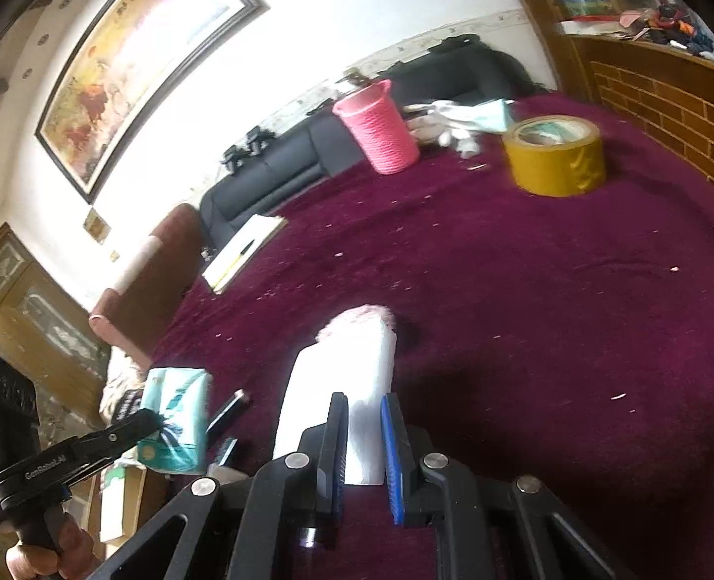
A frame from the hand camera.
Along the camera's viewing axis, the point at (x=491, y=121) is 0.360 meters out.
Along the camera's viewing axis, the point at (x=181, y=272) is 1.536 meters out.
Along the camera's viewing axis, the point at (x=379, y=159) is 0.456 meters out.
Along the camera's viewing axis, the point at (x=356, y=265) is 0.336 meters out.
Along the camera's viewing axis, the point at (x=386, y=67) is 1.250 meters out.
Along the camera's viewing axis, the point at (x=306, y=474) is 0.072 meters out.
